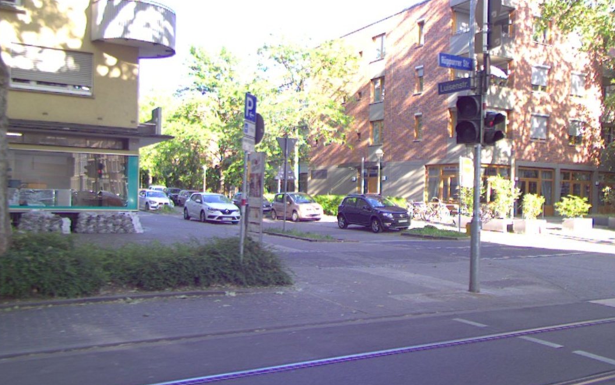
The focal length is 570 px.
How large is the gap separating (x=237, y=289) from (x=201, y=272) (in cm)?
65

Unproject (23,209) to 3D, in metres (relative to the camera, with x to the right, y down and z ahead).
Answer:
(-8.30, 0.49, 16.59)

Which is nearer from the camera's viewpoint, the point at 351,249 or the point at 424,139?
the point at 351,249

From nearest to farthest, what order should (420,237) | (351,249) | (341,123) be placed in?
(351,249)
(420,237)
(341,123)

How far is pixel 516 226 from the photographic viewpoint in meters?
23.8

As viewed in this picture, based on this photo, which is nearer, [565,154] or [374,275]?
[374,275]

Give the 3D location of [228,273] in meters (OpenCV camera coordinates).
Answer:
(-1.25, 1.21, 8.91)

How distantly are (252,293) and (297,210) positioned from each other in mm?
23248

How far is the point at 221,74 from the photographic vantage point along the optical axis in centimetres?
5237

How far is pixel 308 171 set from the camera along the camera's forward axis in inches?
1991

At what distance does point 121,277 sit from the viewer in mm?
8260

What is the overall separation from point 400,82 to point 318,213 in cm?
1236

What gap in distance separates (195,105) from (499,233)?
39.4 metres

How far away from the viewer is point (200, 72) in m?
54.1

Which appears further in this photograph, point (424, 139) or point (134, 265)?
point (424, 139)

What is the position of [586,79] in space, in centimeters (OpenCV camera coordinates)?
(1902, -737, 3959)

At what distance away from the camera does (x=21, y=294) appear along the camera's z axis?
7115 millimetres

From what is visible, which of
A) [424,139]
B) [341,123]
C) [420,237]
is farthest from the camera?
[341,123]

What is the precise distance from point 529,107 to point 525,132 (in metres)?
1.62

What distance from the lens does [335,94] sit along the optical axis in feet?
154

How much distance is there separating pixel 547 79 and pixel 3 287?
3710cm

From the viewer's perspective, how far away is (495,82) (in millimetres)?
35149

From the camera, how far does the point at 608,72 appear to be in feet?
134
